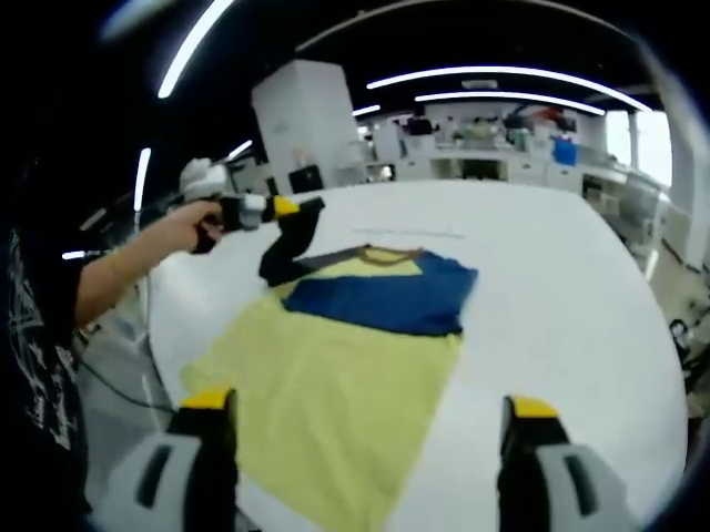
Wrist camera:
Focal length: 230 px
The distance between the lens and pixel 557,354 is 0.190 m.
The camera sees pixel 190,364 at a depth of 0.302 m.
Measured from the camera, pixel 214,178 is 0.260 m away.
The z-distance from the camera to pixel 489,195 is 0.680 m.
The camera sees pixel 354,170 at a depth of 2.875 m.
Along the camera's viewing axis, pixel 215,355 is 0.313 m out.
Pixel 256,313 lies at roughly 0.387 m from the camera.
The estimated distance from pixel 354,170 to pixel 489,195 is 2.597 m.
